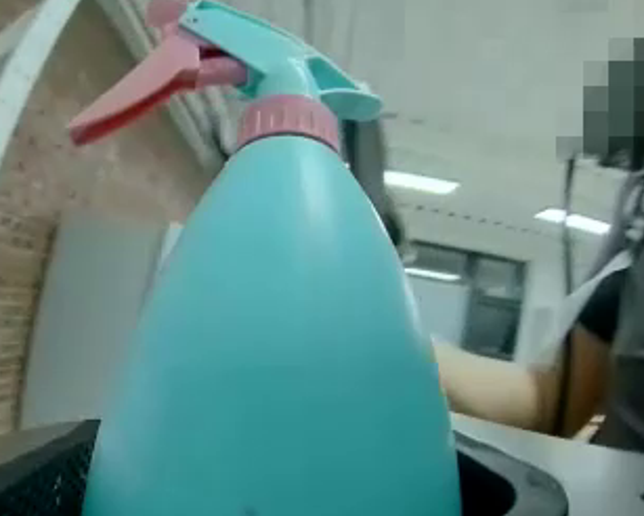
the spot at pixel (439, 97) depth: 223.1 cm.
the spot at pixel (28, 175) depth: 93.3 cm.
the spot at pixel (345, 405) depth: 6.4 cm.
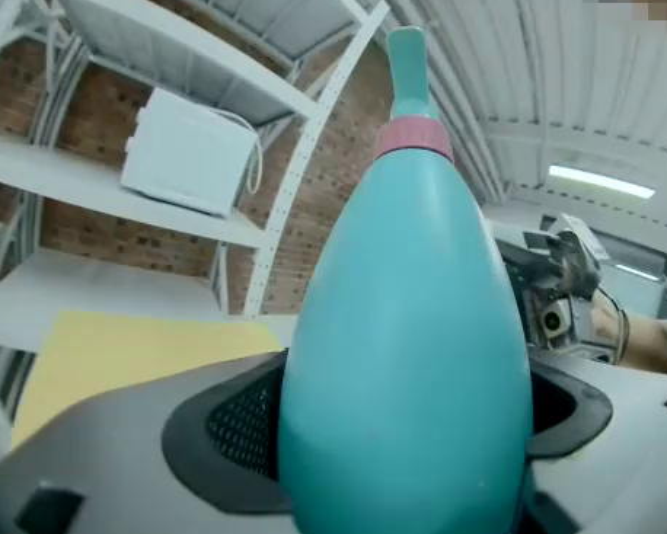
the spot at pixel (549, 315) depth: 14.5 cm.
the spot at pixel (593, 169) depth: 135.3 cm.
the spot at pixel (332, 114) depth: 131.1 cm.
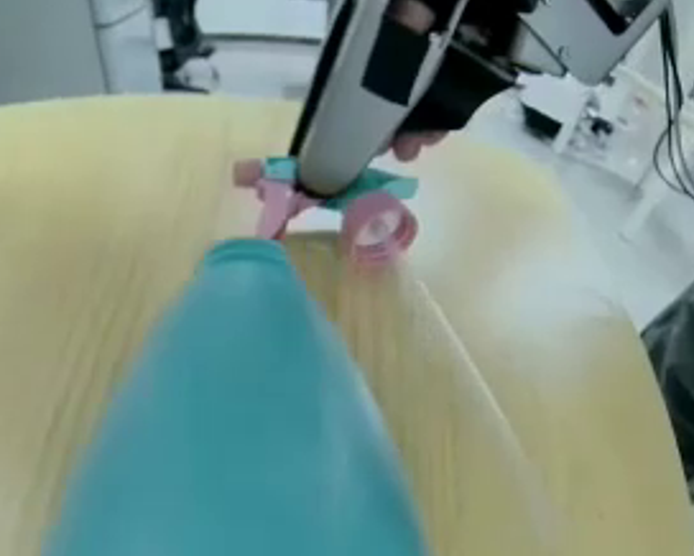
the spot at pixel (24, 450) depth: 10.3 cm.
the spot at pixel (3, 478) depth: 9.2 cm.
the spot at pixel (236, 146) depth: 29.1 cm.
